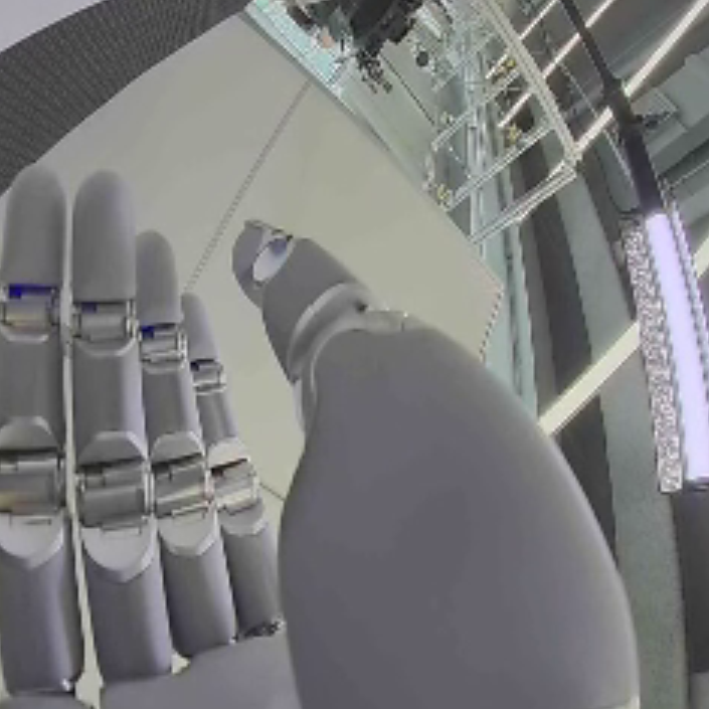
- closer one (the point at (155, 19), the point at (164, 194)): the point at (155, 19)
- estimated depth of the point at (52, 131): 0.29 metres
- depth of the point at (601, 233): 2.28 metres
